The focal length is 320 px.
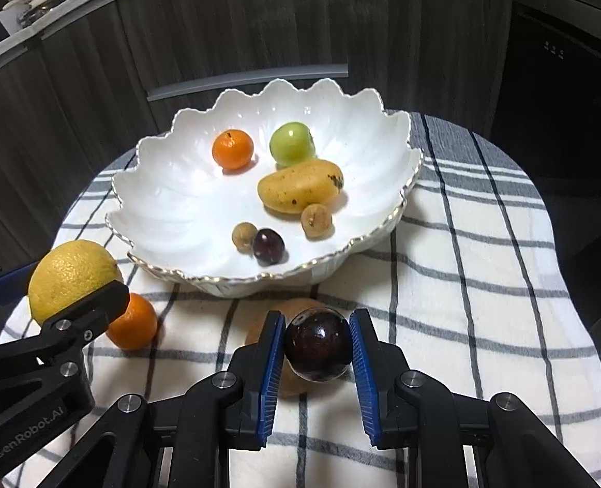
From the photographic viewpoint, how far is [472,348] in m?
0.19

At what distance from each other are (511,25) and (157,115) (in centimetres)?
99.9

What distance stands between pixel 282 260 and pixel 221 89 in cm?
70.3

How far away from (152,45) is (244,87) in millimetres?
297

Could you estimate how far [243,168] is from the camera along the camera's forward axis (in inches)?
13.69

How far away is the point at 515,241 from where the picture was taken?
24.5 cm

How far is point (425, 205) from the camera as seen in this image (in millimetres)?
287

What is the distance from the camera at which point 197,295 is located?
254 mm

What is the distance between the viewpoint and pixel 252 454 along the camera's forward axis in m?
0.17

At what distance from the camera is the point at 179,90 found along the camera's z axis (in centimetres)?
78.2

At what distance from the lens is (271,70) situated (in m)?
0.73

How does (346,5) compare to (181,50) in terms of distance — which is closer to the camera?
(346,5)

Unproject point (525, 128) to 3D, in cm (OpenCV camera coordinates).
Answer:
(49.9, -25.6, 54.8)

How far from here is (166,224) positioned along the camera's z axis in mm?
292

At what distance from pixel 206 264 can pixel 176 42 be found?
72.5 cm

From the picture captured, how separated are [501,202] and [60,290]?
0.36 metres

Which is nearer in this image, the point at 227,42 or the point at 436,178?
the point at 436,178

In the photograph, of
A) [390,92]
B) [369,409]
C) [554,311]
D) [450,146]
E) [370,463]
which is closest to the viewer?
[369,409]

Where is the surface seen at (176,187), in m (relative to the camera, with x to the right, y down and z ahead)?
(-0.136, -0.060, 0.326)

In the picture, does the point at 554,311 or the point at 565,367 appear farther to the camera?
the point at 554,311

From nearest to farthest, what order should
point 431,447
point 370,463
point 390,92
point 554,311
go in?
1. point 431,447
2. point 370,463
3. point 554,311
4. point 390,92

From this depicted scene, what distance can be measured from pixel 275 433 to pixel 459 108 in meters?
0.87

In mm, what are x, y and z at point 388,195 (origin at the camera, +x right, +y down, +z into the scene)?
(73, -40, 257)
